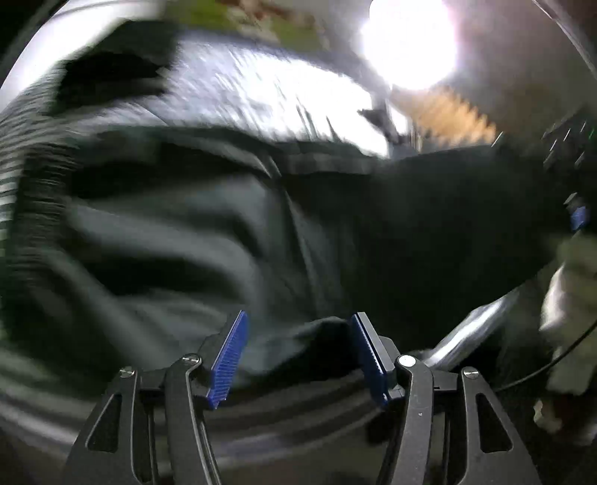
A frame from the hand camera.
If you measured straight from the spot at pixel x=187, y=99 to the spot at pixel x=368, y=119 with a ruler, what would you get in centimeters? -> about 43.1 cm
Estimate how far from the lens the spot at pixel x=224, y=115 is. Answer in centimeters. -> about 27.8 cm
Give the depth of the spot at pixel x=373, y=338 relative to the camera. Answer in centimeters. -> about 9.0 cm
